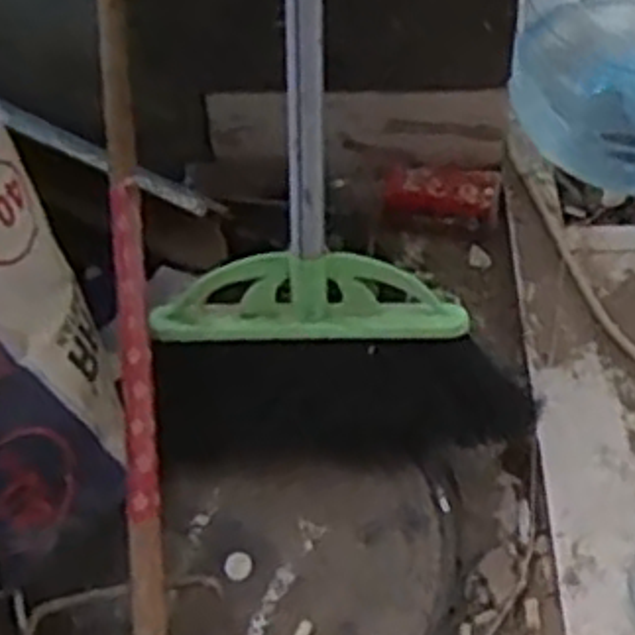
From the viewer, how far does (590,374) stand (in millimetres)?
922

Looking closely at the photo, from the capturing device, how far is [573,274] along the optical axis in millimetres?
975

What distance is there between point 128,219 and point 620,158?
1.631ft

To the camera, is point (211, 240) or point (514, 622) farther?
point (211, 240)

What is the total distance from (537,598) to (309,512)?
0.572 ft

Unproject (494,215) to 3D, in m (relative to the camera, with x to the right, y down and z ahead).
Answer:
(0.163, -0.094, 1.010)

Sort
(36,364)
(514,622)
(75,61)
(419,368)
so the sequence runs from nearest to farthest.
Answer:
1. (36,364)
2. (514,622)
3. (419,368)
4. (75,61)

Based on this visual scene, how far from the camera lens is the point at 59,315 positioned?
0.73 m

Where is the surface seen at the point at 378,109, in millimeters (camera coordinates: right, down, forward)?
(56, -193, 1014)

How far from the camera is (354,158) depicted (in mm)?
1027

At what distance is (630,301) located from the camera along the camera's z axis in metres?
0.96

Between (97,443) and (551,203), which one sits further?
(551,203)

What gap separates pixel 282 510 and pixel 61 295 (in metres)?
0.22

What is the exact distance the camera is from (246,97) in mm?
1008

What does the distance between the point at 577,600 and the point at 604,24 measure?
61.3 cm

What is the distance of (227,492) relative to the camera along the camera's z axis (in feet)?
2.71

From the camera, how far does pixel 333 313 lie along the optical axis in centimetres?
78.6

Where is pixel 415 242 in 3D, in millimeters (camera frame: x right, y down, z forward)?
(92, -70, 1028)

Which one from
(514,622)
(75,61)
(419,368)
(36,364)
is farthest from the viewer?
(75,61)

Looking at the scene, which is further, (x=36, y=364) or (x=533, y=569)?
(x=533, y=569)

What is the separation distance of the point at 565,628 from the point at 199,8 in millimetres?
566

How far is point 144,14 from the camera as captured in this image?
0.90 metres
